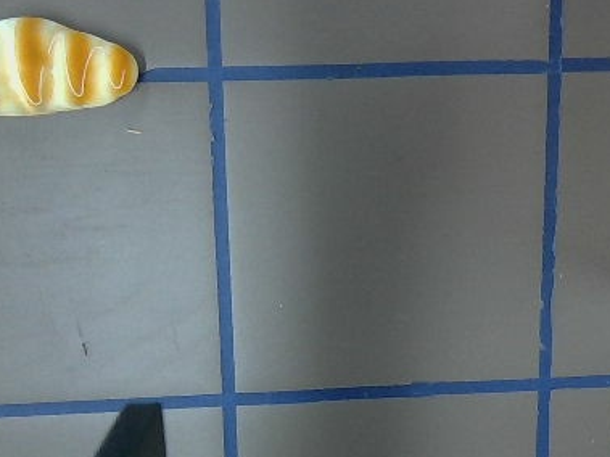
Determine whether the spot at (152, 184) is located at a distance greater than 10 inches from the camera. Answer: yes
How far away does the spot at (494, 404) sit from the point where this was shot? Reply in plain English. Answer: The camera is 22.3 inches from the spot at (494, 404).
How much distance lies between the spot at (306, 301) and the spot at (198, 452), point to point? Reply in plain English. Answer: It comes to 5.6 inches.
